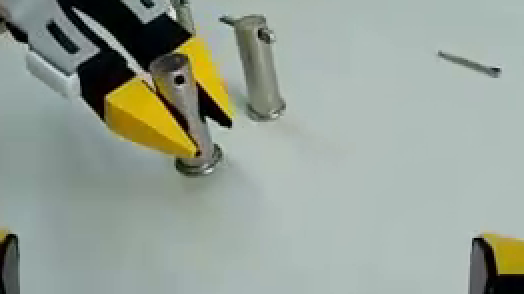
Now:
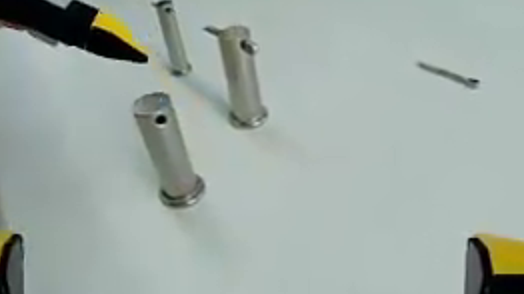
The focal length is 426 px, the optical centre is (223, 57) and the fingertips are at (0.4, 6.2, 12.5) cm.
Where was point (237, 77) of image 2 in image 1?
[253, 67]
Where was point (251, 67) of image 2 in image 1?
[268, 56]
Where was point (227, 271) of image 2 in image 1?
[238, 262]
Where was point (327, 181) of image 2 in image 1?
[345, 171]
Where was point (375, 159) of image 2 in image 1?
[394, 149]
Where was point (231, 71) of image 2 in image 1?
[247, 61]
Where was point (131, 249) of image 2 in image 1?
[142, 238]
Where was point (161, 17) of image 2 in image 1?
[176, 8]
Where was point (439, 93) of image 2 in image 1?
[456, 82]
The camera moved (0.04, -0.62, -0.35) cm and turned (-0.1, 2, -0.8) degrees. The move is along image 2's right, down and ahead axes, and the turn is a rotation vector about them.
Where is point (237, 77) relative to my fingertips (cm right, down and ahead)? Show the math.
In image 1: (253, 67)
Lens distortion: small
With the camera's turn undone = (253, 67) rotated by (0.1, -2, 0.8) degrees = (238, 67)
Shift in y = 67 - 77 = -10 px
Pixels from centre = 67 - 57 = 10 px
Depth = (focal length · move down - pixels from centre · move ahead) / shift = (426 · (-0.62) - 10 · (-0.35)) / (-10) = (-264.12 - (-3.5)) / (-10) = -260.62 / (-10) = 26.1 cm
Right of the camera = (x - centre x) · depth / focal length = (237 - 223) · 26.1 / 426 = 0.9 cm
Down from the camera = (y - centre y) · depth / focal length = (77 - 57) · 26.1 / 426 = 1.2 cm
From the fingertips = (right, down, depth) - fingertips = (0.9, 1.2, 26.1) - (0.4, 6.2, 12.5) = (0.5, -5.0, 13.6) cm
Is that point where the fingertips would close? no
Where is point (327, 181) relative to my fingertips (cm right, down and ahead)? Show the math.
In image 1: (345, 171)
Lens distortion: small
With the camera's turn undone = (345, 171) rotated by (0.1, -2, 0.8) degrees = (327, 171)
Shift in y = 171 - 181 = -10 px
Pixels from centre = 171 - 57 = 114 px
Depth = (focal length · move down - pixels from centre · move ahead) / shift = (426 · (-0.62) - 114 · (-0.35)) / (-10) = (-264.12 - (-39.9)) / (-10) = -224.22 / (-10) = 22.4 cm
Right of the camera ≈ 5.7 cm
Down from the camera ≈ 6.9 cm
From the fingertips = (right, down, depth) - fingertips = (5.7, 6.9, 22.4) - (0.4, 6.2, 12.5) = (5.3, 0.7, 9.9) cm
Is that point where the fingertips would close? no
